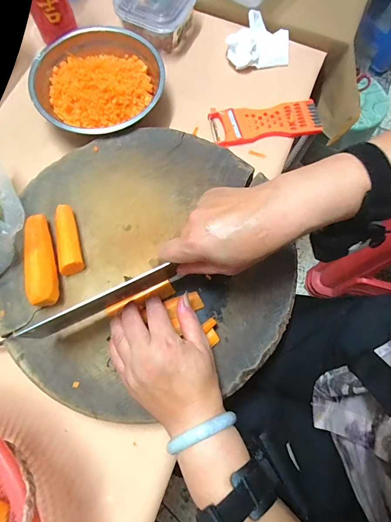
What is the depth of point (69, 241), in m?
0.36
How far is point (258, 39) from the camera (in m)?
0.50
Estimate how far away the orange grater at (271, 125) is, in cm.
48.9
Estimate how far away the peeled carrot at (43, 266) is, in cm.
36.1
